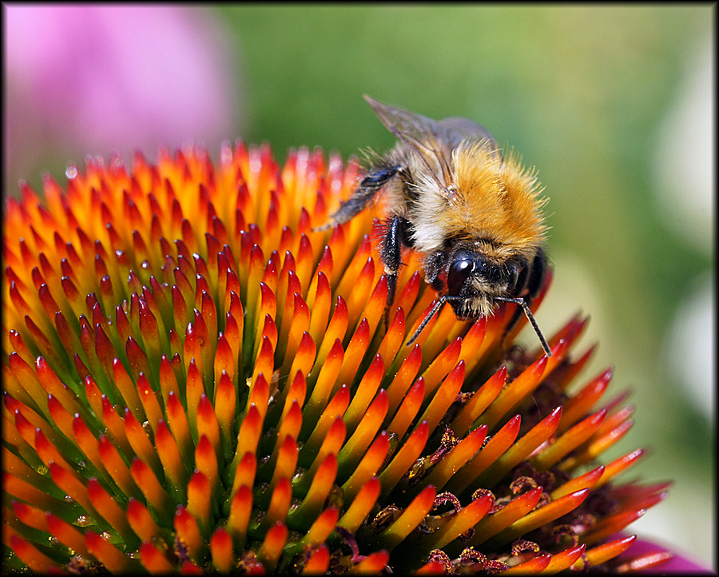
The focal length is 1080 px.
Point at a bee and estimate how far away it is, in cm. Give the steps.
Pixel: (456, 215)
Opposite edges: (365, 95), (550, 354)
Span in pixels = sqrt((550 - 365)^2 + (354 - 95)^2) = 318 px
Real span ≈ 1.3 cm
Distance = focal length * real span / span in pixels = 1080 * 1.3 / 318 = 4.4 cm
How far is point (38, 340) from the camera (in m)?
0.042
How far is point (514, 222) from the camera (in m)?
0.043
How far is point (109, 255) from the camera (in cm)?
4.5
